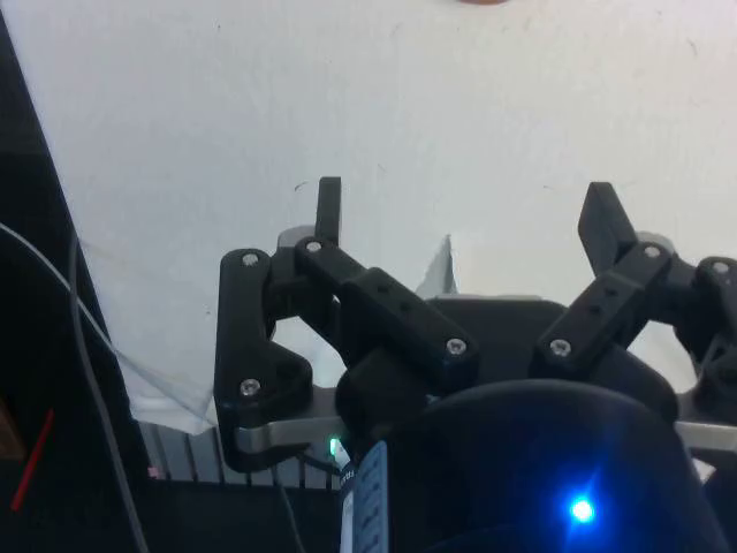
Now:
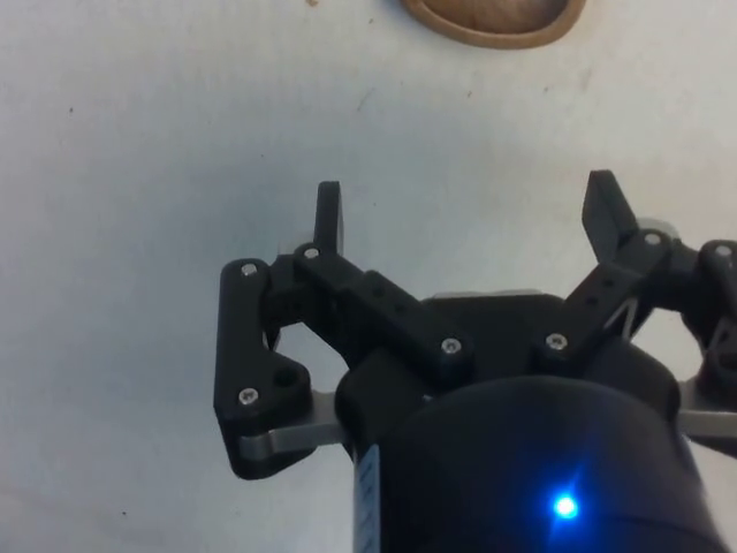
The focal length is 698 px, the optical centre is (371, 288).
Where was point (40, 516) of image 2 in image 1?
[150, 314]
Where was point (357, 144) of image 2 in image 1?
[390, 56]
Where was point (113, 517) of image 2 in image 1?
[201, 316]
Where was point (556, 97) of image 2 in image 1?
[511, 32]
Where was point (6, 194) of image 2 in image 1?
[170, 77]
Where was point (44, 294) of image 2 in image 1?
[182, 146]
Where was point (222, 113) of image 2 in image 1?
[310, 32]
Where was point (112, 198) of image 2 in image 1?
[236, 84]
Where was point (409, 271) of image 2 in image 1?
[417, 141]
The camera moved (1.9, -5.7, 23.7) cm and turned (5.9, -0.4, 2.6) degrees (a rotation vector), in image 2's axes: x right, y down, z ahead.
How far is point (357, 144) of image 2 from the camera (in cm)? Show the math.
Match in image 1: (390, 56)
Lens distortion: small
Corrected for the turn = (390, 56) rotated by (-5.9, 0.4, -2.6) degrees = (386, 133)
Parallax in x = 386 - 357 = 29 px
Pixels from centre = 386 - 371 = 15 px
Depth = (focal length · move right - pixels from centre · move ahead) / parallax = (698 · 1.9 - 15 · 23.7) / 29 = (1326.2 - 355.5) / 29 = 970.7 / 29 = 33.5 cm
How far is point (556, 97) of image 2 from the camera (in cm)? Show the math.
Match in image 1: (511, 32)
Lens distortion: small
Corrected for the turn = (511, 32) rotated by (-5.9, 0.4, -2.6) degrees = (502, 105)
Parallax in x = 502 - 556 = -54 px
Pixels from centre = 502 - 371 = 131 px
Depth = (focal length · move right - pixels from centre · move ahead) / parallax = (698 · 1.9 - 131 · 23.7) / (-54) = (1326.2 - 3104.7) / (-54) = -1778.5 / (-54) = 32.9 cm
